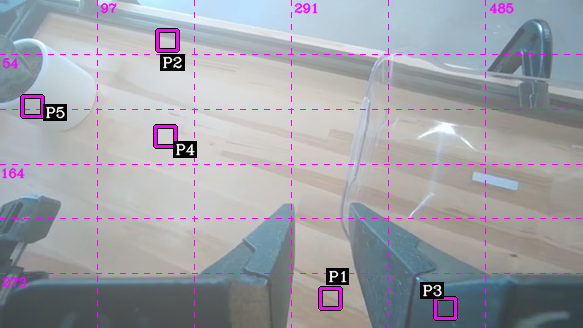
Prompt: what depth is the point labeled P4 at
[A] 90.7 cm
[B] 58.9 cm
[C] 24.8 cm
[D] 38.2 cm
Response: [D] 38.2 cm

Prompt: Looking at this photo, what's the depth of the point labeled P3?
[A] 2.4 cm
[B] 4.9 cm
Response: [B] 4.9 cm

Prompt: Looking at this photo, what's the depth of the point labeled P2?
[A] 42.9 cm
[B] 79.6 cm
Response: [A] 42.9 cm

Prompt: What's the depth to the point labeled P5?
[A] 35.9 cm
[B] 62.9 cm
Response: [A] 35.9 cm

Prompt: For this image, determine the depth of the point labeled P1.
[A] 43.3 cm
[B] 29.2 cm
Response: [B] 29.2 cm

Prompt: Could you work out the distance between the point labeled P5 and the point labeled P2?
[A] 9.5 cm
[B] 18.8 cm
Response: [B] 18.8 cm

